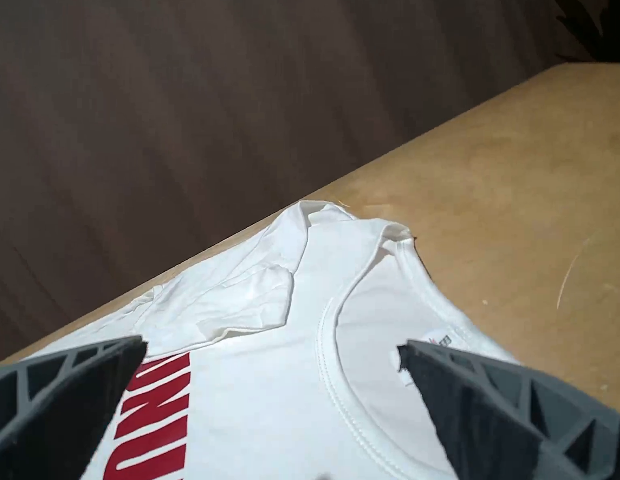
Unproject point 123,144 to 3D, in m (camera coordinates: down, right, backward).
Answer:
(-0.226, -0.439, -0.880)

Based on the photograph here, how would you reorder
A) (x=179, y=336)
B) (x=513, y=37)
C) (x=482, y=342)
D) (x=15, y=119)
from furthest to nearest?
(x=513, y=37)
(x=15, y=119)
(x=179, y=336)
(x=482, y=342)

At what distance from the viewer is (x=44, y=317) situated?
1.005 m

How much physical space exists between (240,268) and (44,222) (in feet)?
2.738

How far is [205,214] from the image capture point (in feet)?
3.216

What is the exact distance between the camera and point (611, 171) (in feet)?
0.809

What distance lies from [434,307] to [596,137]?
0.677 ft

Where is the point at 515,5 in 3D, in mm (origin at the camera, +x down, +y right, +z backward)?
(-585, 524, -925)

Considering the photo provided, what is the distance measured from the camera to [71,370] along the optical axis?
3.03 inches

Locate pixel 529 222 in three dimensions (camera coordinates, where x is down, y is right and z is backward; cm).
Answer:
(-1.1, 13.7, -24.5)

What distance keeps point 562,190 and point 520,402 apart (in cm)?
22.9

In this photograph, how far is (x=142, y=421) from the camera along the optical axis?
9.43 inches

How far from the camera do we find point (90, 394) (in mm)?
78

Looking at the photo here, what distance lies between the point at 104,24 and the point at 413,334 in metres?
0.931

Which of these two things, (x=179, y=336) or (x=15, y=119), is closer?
(x=179, y=336)

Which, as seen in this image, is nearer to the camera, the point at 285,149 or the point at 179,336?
the point at 179,336

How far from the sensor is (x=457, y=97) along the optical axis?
0.985 meters

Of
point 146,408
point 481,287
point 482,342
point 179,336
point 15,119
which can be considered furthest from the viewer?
point 15,119

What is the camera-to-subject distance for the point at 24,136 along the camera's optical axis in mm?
834

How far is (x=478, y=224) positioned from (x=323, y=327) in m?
0.125

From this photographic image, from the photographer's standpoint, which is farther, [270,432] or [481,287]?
[481,287]

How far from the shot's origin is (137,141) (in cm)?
88.3

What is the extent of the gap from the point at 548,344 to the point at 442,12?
0.968 m
